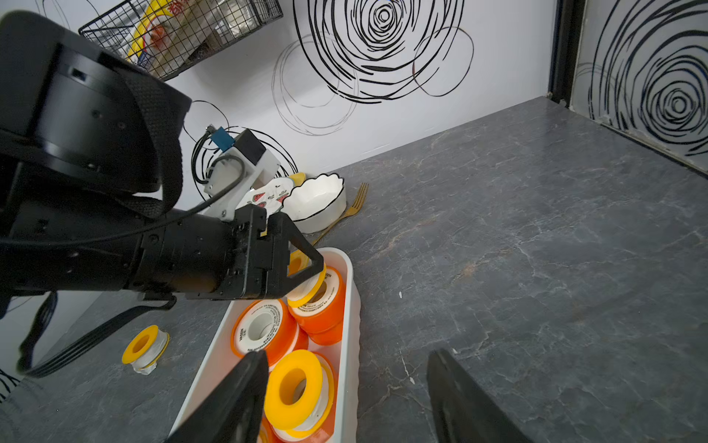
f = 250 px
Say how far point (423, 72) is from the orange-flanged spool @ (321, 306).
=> Around 50.3 centimetres, point to point.
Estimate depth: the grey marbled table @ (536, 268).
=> I'd estimate 26.4 centimetres.
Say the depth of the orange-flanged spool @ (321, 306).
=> It's 26.8 centimetres away.
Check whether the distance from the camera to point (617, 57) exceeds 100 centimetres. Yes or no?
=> no
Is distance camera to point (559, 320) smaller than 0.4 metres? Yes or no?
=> yes
